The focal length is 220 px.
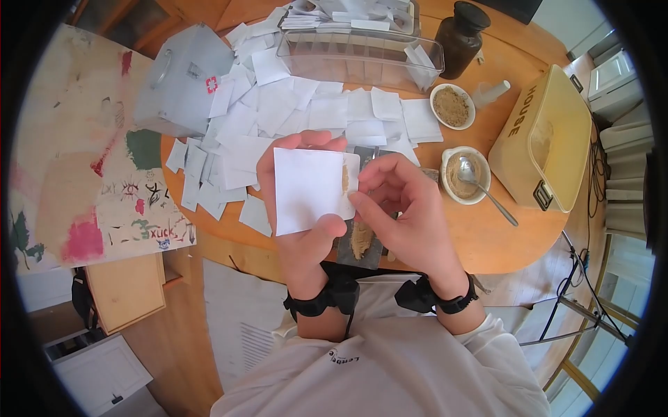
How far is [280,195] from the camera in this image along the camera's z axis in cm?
15.1

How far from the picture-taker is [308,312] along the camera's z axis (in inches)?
10.18

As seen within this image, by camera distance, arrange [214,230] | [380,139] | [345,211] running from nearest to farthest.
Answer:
[345,211], [380,139], [214,230]

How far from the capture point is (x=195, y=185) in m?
0.410

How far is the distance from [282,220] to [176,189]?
0.455 meters

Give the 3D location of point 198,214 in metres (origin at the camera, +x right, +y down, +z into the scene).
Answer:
(-0.307, 0.029, 0.419)

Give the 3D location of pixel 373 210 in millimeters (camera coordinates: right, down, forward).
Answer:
(36, 8, 189)

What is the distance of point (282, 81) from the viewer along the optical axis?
35.4 cm

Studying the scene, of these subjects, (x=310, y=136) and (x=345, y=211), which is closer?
(x=310, y=136)

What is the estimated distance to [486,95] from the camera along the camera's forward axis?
268 mm

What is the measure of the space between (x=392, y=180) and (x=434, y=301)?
0.162 meters

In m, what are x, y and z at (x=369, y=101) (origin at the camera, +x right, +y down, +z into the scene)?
(0.065, -0.178, 0.347)

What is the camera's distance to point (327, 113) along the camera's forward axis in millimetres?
346

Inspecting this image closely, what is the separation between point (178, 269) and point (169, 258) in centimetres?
13.4

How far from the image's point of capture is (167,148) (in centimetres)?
43.0

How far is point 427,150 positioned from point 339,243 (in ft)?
0.760

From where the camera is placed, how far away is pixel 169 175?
43.2 centimetres

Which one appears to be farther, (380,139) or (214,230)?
(214,230)

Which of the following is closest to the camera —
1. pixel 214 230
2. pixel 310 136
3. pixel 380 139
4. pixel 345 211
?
pixel 310 136

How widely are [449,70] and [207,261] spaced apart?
1443 mm

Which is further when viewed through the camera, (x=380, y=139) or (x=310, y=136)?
(x=380, y=139)

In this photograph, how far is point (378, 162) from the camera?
187 mm

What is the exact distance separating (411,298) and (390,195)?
0.432 feet
